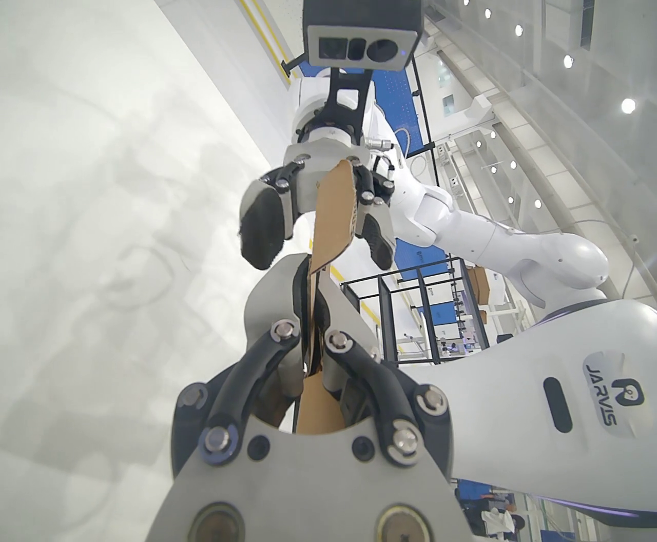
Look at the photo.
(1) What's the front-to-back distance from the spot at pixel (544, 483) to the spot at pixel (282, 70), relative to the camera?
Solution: ~207.1 centimetres
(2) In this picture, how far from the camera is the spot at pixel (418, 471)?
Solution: ~5.3 centimetres
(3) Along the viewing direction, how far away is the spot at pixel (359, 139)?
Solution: ~23.2 centimetres
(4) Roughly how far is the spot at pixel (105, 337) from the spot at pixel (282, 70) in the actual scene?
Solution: ~300.8 centimetres
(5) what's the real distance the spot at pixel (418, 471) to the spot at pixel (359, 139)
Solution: ~25.0 centimetres
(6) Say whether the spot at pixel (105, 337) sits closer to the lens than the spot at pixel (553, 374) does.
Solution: yep
